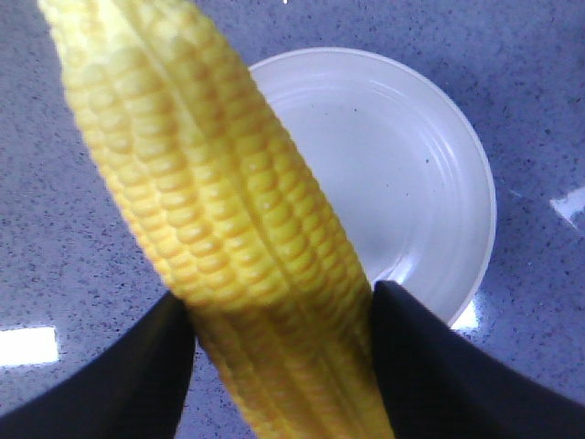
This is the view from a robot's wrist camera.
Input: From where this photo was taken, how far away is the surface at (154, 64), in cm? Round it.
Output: About 8 cm from the camera.
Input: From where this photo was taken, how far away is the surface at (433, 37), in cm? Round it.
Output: About 30 cm from the camera.
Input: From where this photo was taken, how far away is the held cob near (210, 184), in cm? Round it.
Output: About 9 cm from the camera.
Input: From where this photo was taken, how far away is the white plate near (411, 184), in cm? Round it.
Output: About 28 cm from the camera.
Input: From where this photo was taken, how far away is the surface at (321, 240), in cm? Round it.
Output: About 11 cm from the camera.
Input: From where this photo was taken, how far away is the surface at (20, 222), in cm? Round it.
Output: About 34 cm from the camera.
